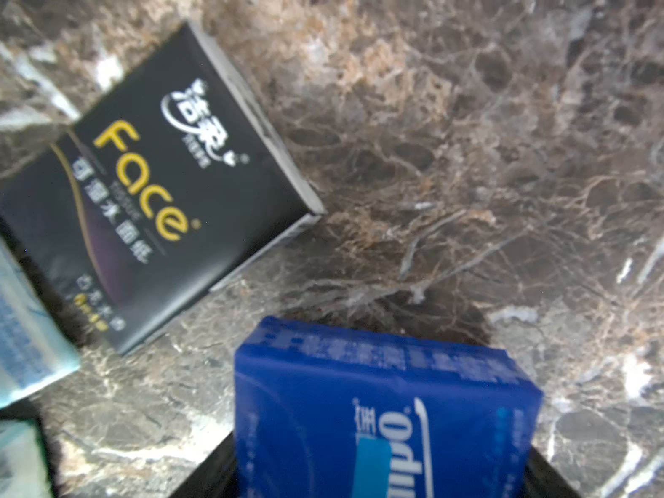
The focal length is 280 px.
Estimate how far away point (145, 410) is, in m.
0.10
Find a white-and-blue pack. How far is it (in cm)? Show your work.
Location: (375, 418)
Edges: (236, 411), (537, 411)
Apparent size = 537 - 236 = 301 px
Actual size ≈ 6.9 cm
Depth = focal length * actual size / apparent size = 280 * 6.9 / 301 = 6.4 cm
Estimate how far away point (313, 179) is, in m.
0.09
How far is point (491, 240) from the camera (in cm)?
8.7
